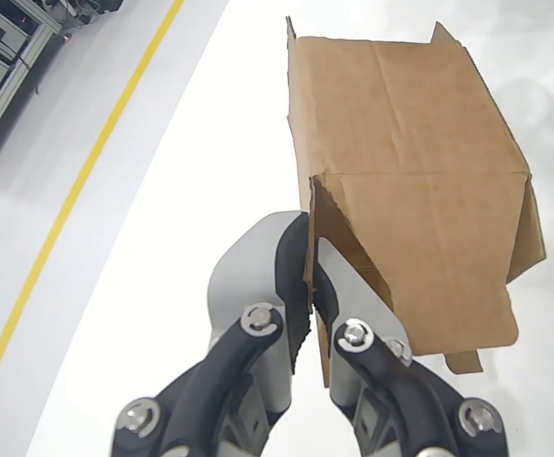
1. What's the distance from my viewpoint to the carton at (x=411, y=160)? Answer in a sentence.
The camera is 5.1 inches from the carton at (x=411, y=160).
2. Length of the straight line joining the spot at pixel (x=18, y=399) and the spot at pixel (x=167, y=74)? Tell me briefly.
Roughly 66.4 inches.
3. Which sits closer to the camera, the spot at pixel (x=254, y=27) or the spot at pixel (x=495, y=391), in this frame? Answer in a sentence.
The spot at pixel (x=495, y=391) is closest.
4. What distance separates the spot at pixel (x=165, y=50) from the camera? Tell me briefly.
Depth: 77.9 inches.
5. Let me know the depth of the spot at pixel (x=471, y=154). Tell me briefly.
5.1 inches, roughly.
6. Which of the spot at pixel (x=9, y=314) and the spot at pixel (x=18, y=399) is the camera farther from? Answer in a sentence.
That would be the spot at pixel (x=9, y=314).
7. How far apart, point to point, are the spot at pixel (x=165, y=50) and the carton at (x=411, y=160)? Tell me briefly.
Looks like 85.8 inches.
